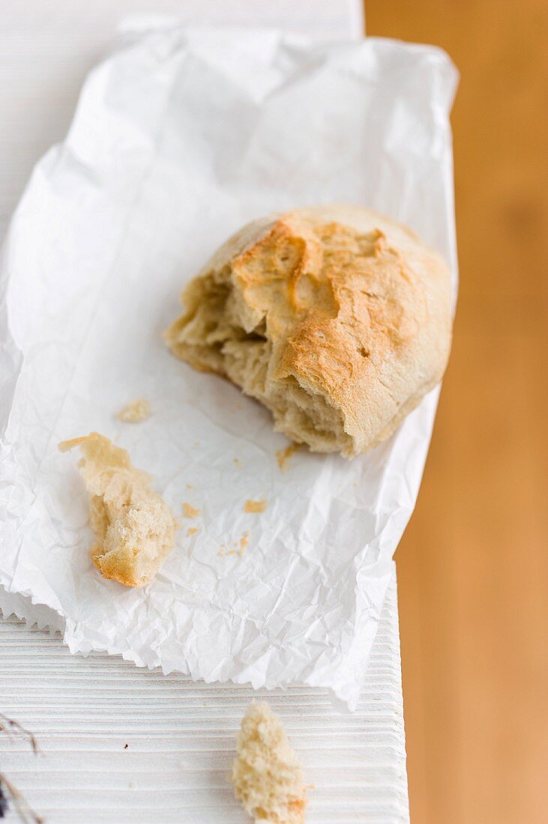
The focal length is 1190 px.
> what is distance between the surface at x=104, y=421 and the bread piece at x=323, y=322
~3.5 inches
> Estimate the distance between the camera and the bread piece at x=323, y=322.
~16.0 inches
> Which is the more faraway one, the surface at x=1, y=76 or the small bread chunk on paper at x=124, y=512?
the surface at x=1, y=76
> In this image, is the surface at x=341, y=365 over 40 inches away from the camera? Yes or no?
no
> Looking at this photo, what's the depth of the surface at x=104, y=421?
~16.9 inches
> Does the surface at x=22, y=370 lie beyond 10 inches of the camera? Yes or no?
yes
